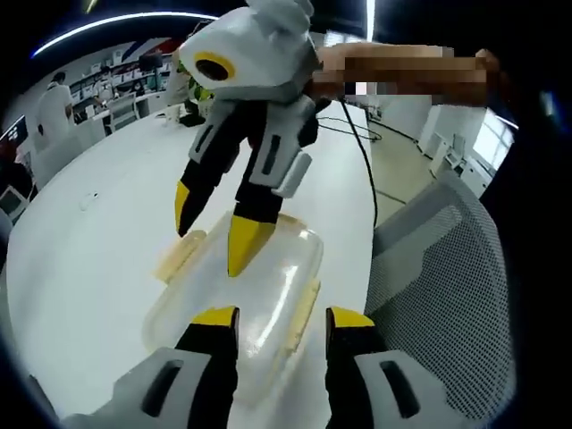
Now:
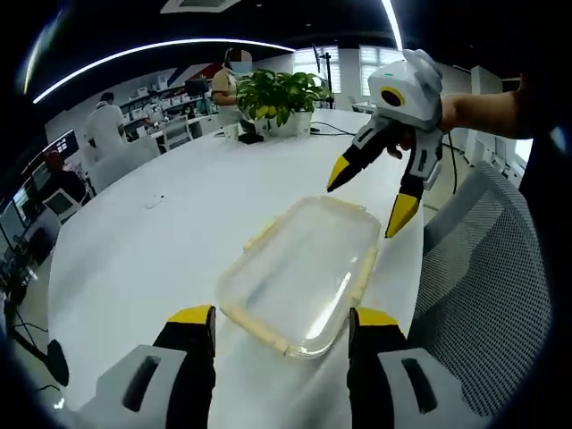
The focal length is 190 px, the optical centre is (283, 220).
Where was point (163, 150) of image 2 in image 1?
[108, 132]
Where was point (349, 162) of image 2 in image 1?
moved
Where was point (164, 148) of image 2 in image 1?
[110, 129]
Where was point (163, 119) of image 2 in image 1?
[112, 96]
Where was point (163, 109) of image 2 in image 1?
[113, 86]
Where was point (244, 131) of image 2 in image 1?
[187, 112]
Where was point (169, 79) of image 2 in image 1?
[124, 54]
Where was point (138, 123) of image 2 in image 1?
[88, 102]
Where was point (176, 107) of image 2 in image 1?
[126, 84]
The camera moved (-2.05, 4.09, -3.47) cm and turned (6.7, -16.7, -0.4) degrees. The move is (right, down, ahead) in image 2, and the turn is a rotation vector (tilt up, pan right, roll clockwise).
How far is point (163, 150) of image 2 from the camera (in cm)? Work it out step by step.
Same point in image 1: (108, 132)
Lens distortion: too large to triangulate
Depth by eye ≈ 252.4 cm
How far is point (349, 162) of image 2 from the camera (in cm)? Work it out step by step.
Same point in image 1: it moved, so can't triangulate
Depth by eye ≈ 21.4 cm
